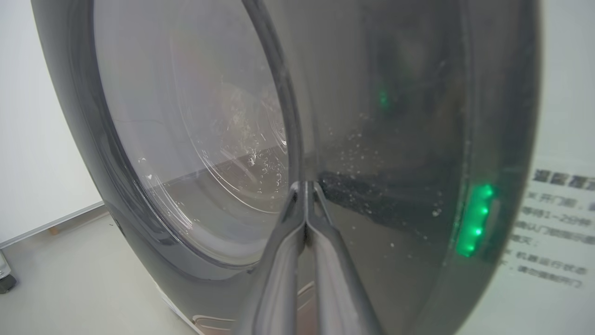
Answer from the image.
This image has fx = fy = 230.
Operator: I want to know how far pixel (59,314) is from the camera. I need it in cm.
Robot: 50.3 cm or so.
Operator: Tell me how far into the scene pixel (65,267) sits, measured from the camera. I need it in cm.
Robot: I'd estimate 63.9 cm.
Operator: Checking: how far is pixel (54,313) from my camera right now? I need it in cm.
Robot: The depth is 50.4 cm.
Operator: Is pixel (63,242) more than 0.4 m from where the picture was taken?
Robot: yes
